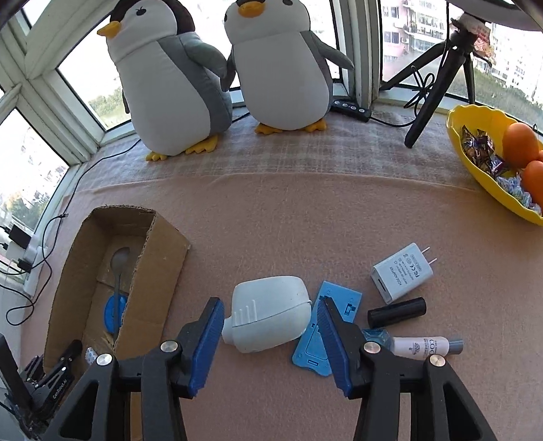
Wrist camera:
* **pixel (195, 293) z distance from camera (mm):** 219
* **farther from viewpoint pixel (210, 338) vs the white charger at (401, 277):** white charger at (401, 277)
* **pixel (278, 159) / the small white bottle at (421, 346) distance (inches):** 10
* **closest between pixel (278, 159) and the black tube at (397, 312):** black tube at (397, 312)
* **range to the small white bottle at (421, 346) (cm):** 13
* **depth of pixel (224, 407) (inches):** 6
